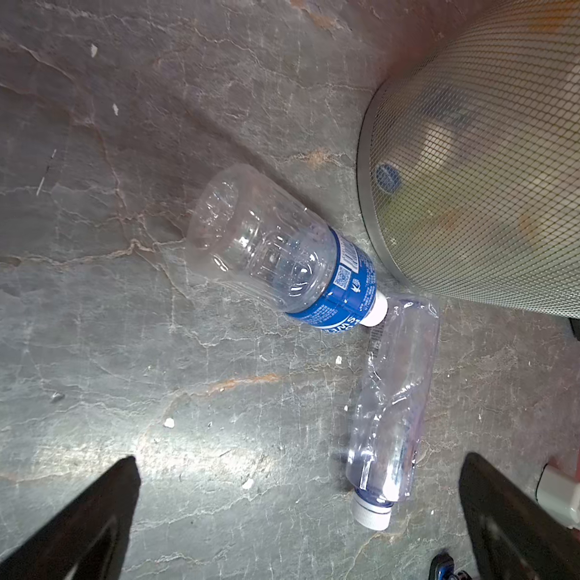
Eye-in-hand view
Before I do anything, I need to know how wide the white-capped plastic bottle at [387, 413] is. approx. 5.6 centimeters
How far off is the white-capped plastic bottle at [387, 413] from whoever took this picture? approx. 26.2 centimeters
